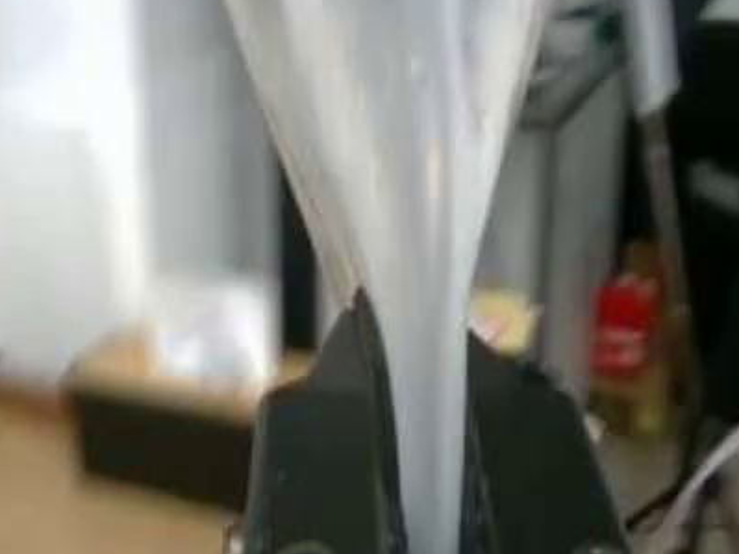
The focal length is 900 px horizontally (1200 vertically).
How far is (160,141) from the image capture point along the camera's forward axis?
0.831 meters

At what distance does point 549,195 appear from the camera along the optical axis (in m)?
1.796

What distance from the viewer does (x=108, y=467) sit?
0.760 metres

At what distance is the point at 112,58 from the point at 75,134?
6.8 cm

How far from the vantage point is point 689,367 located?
102.58 inches

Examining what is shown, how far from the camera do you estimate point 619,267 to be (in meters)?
2.703

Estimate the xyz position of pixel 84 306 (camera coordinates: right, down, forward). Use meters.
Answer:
(-0.266, 0.021, 0.825)

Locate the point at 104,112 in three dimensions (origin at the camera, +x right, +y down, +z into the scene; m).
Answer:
(-0.244, -0.113, 0.819)

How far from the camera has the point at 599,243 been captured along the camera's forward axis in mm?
2446

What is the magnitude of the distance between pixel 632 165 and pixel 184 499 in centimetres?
214.9

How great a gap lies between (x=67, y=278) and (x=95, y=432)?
129 mm

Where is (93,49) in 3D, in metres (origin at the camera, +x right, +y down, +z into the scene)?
(-0.250, -0.154, 0.808)

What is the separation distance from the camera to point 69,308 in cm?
83.4

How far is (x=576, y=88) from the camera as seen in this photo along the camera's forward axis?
1904 millimetres

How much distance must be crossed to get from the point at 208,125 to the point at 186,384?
0.244 metres

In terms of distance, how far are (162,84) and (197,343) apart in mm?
191

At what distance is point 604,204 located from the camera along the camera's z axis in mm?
2455
